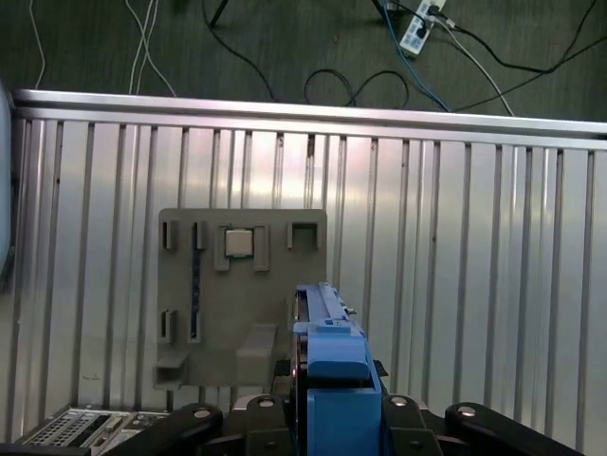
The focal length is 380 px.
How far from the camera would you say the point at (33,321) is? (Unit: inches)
18.5 inches

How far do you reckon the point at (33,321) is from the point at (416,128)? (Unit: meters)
0.542 meters

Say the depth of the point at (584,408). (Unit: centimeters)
47.1 centimeters

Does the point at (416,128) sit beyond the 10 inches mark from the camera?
yes

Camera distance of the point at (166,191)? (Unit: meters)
0.475 meters

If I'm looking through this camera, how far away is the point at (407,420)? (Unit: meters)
0.101 meters

